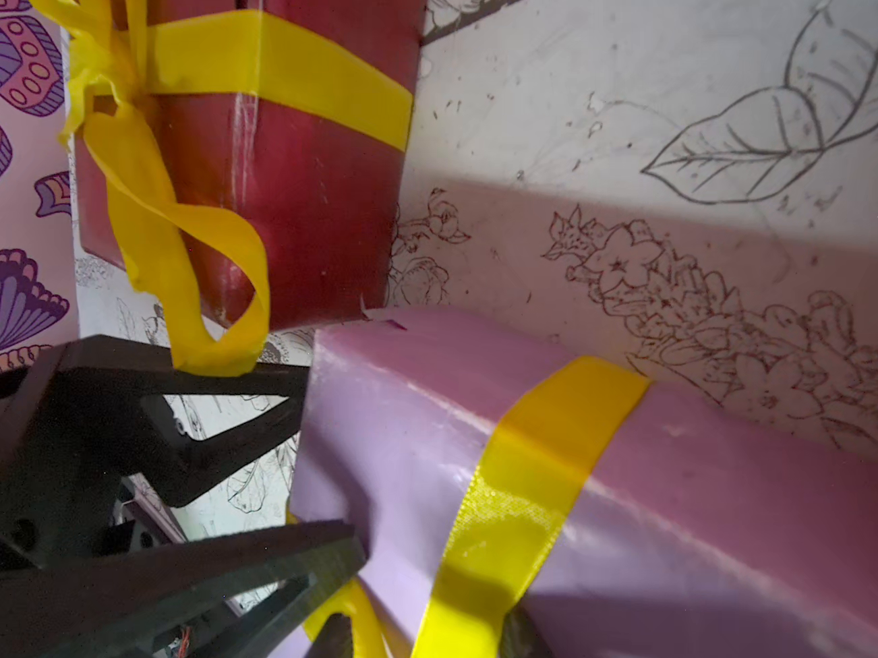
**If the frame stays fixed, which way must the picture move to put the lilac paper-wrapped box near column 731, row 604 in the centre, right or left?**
left

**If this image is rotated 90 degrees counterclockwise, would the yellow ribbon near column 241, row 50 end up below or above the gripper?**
below

